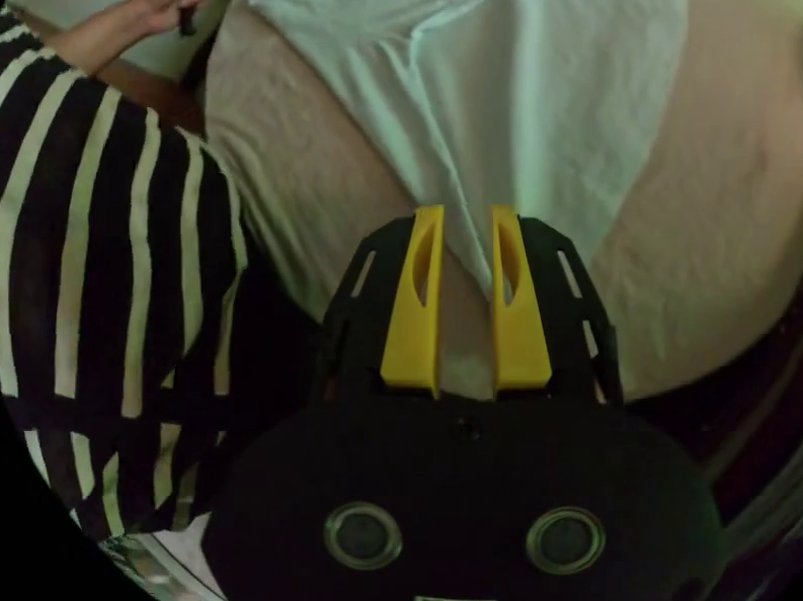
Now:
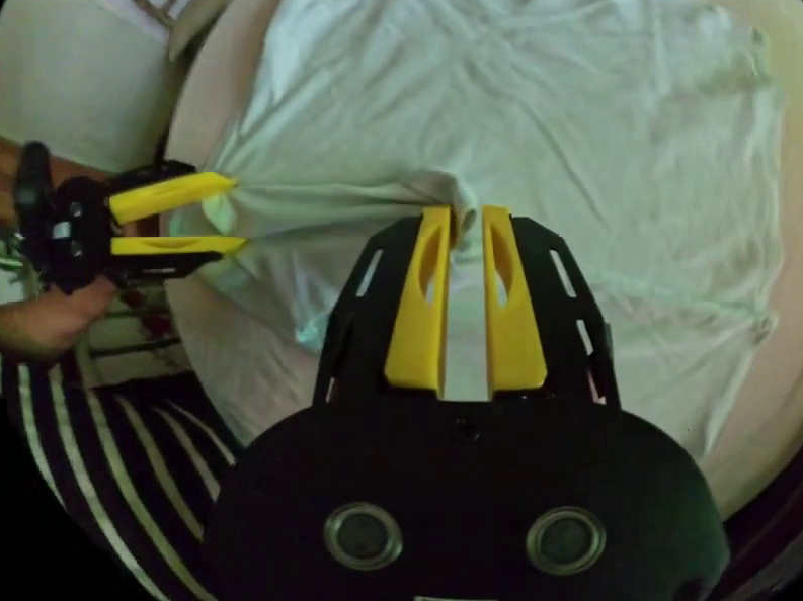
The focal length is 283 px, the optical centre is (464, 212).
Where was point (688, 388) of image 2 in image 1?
[601, 81]
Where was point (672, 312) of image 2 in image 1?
[577, 22]
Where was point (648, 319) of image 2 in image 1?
[556, 21]
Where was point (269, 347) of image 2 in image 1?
[284, 57]
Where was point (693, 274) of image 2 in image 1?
[595, 7]
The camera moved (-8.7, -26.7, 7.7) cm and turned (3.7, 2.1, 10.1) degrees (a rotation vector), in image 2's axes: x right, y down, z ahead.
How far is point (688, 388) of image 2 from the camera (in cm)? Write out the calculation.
Match in image 1: (601, 81)
Lens distortion: too large to triangulate
Estimated depth ≈ 16.2 cm
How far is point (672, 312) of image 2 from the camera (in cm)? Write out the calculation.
Match in image 1: (577, 22)
Lens distortion: too large to triangulate
Estimated depth ≈ 17.4 cm
